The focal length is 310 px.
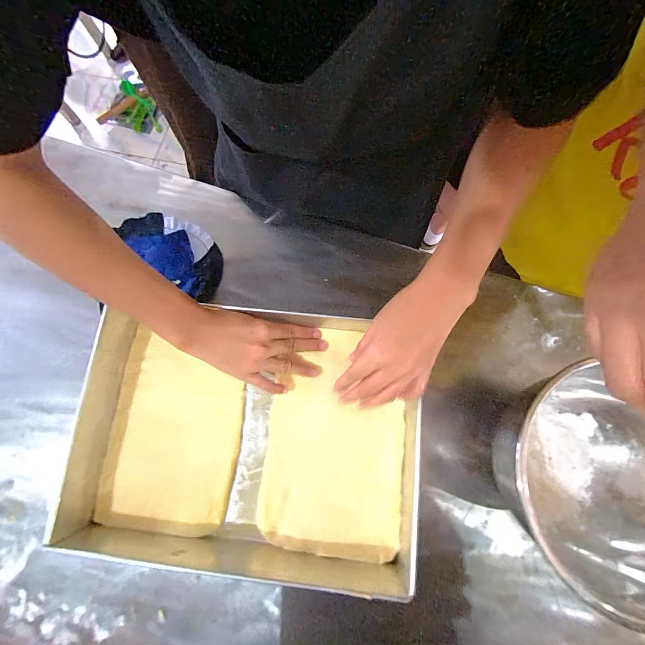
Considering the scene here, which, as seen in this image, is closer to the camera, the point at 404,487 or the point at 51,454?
the point at 404,487

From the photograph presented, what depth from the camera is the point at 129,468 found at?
37.9cm

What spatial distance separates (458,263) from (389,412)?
19.7 cm

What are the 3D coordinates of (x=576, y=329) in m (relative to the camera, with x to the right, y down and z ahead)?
(0.337, 0.009, 0.417)

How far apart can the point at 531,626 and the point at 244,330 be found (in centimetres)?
44.9

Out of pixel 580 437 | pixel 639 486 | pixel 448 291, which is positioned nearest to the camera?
pixel 448 291

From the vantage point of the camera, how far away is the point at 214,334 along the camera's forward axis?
333 millimetres

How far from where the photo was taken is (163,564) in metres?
0.341

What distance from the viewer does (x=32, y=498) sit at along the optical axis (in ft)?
1.253

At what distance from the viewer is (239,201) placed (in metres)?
0.472

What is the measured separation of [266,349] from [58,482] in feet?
1.039

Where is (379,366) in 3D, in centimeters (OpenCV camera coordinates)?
(5.1, 3.9, 27.9)

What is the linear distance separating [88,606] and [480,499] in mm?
464

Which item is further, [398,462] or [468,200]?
[398,462]

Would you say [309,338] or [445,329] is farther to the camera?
[309,338]

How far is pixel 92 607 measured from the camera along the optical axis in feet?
1.164

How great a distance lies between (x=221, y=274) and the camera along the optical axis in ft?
1.457

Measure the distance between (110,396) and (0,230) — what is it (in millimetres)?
216

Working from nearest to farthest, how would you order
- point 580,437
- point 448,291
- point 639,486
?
point 448,291
point 639,486
point 580,437

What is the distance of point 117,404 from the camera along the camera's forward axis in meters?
0.390

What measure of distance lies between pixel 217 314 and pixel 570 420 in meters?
0.441

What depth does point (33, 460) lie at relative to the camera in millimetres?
394

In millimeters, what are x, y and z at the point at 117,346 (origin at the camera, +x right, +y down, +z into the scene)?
(-257, 30, 394)
